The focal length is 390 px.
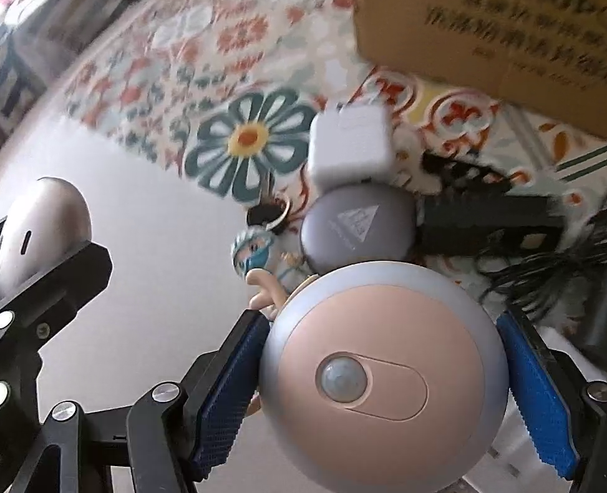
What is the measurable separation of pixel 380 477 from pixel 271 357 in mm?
40

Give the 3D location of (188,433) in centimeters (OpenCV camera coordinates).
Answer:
(-2.4, 3.7, 6.7)

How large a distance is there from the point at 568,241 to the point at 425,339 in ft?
0.46

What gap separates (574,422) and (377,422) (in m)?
0.04

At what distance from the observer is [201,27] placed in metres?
0.33

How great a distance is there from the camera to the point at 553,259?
14.5 centimetres

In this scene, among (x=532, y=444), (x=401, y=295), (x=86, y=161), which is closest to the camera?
(x=401, y=295)

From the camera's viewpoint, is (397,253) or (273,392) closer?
(273,392)

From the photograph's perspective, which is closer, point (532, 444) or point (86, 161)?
point (532, 444)

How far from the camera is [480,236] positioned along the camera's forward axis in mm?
159

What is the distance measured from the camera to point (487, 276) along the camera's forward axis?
0.17 metres

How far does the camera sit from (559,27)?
0.437ft

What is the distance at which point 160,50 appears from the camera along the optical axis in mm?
326

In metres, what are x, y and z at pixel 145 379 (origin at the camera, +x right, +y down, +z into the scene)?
(-0.090, 0.073, 0.193)

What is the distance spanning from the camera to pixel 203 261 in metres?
0.21

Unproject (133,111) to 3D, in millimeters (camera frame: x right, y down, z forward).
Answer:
(-150, -109, 292)

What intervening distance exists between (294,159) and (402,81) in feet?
0.30

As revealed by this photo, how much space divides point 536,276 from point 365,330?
0.11 m

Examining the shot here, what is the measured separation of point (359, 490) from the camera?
8.0 centimetres

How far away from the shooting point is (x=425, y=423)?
0.244ft

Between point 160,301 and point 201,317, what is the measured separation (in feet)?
0.10

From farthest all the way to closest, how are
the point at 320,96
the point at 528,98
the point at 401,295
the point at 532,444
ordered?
1. the point at 320,96
2. the point at 528,98
3. the point at 532,444
4. the point at 401,295

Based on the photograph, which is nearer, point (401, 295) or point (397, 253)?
point (401, 295)
